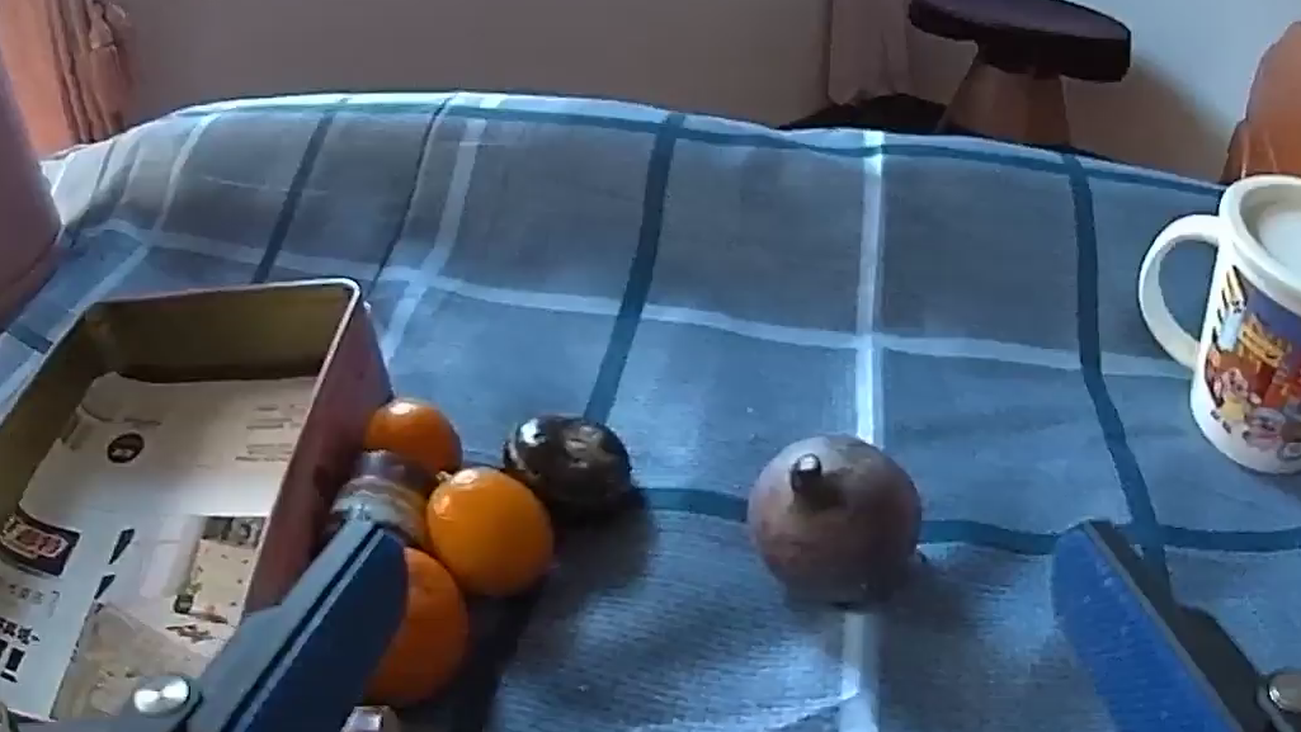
Does the purple round fruit measure less than 4 cm from side to side?
No
How far off is the white cartoon mug from whoever took this picture, in centimetres?
22.2 cm
Which is the far one, the metal tin or the stool?
The stool
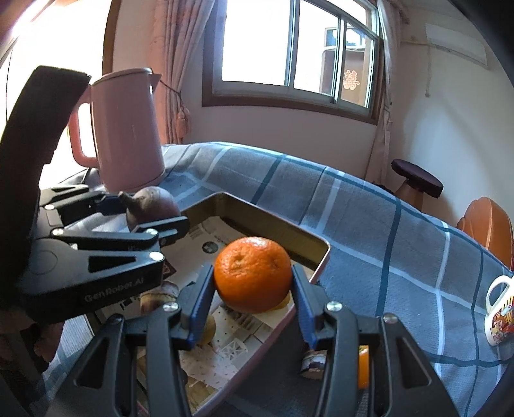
Does the dimpled glossy orange measure less than 8 cm from side to side?
Yes
How far off is the dimpled glossy orange from whoever took this picture, in centimetres?
9.6 cm
